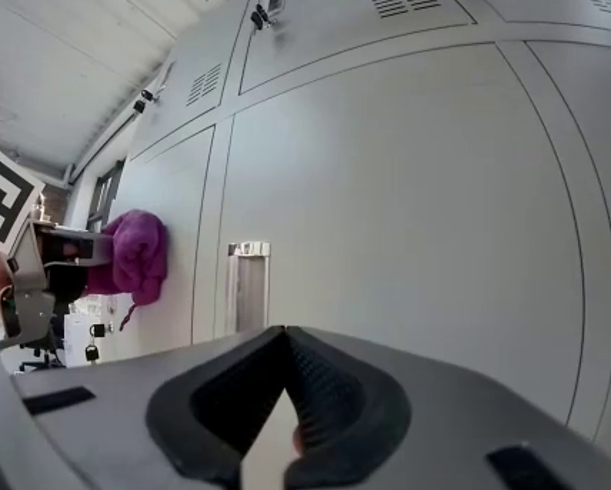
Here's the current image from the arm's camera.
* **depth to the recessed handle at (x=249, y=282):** 16.3cm
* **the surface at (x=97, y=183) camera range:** 223.7cm
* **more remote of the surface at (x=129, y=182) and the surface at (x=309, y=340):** the surface at (x=129, y=182)
